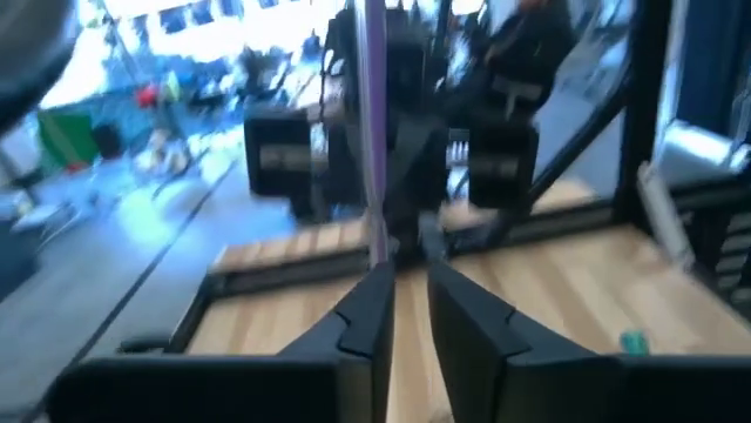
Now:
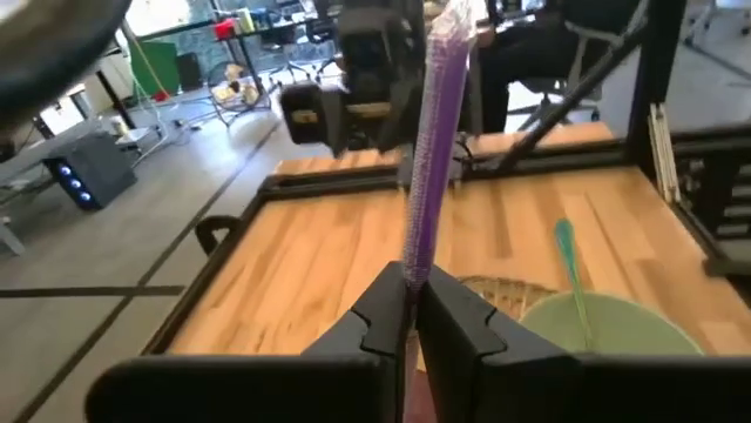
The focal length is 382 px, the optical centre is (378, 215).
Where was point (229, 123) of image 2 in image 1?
[155, 194]
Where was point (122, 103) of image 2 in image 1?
[25, 179]
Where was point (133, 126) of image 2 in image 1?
[39, 203]
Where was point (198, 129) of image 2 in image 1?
[119, 202]
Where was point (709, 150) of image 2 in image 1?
[700, 204]
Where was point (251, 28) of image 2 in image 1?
[177, 95]
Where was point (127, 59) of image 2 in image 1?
[33, 131]
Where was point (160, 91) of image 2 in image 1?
[71, 163]
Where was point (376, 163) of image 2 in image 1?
[339, 245]
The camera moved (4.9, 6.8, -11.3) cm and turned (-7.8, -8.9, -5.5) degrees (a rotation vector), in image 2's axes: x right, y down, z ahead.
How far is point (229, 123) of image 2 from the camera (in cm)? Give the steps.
In image 1: (155, 194)
Lens distortion: small
Corrected for the turn = (155, 194) rotated by (7.8, 8.9, 5.5) degrees = (230, 127)
Parallax in y = 127 - 123 = 4 px, too small to triangulate
Depth by eye ≈ 453.4 cm
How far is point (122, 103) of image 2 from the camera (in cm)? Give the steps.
In image 1: (25, 179)
Lens distortion: small
Corrected for the turn = (25, 179) rotated by (7.8, 8.9, 5.5) degrees = (121, 105)
Parallax in y = 105 - 103 = 2 px, too small to triangulate
Depth by eye ≈ 460.1 cm
